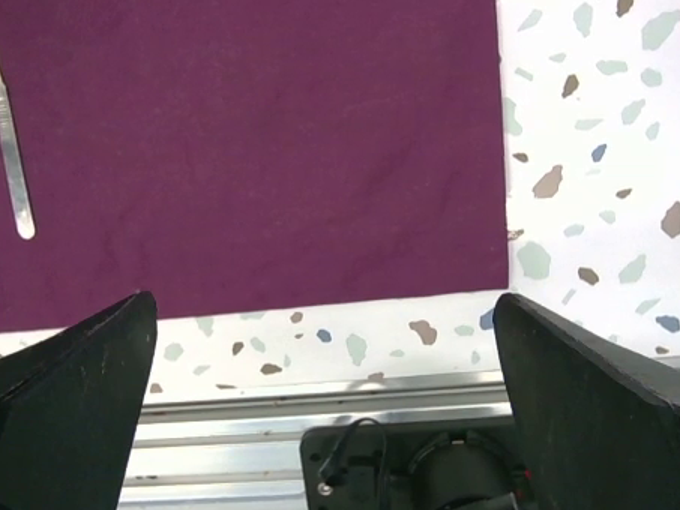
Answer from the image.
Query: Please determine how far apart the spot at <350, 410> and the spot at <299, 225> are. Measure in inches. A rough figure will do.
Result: 5 in
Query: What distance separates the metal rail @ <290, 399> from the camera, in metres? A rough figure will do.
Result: 0.39 m
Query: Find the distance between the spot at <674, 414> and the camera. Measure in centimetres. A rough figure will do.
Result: 8 cm
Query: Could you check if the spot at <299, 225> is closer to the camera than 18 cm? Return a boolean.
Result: false
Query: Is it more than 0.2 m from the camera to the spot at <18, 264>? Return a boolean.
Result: true
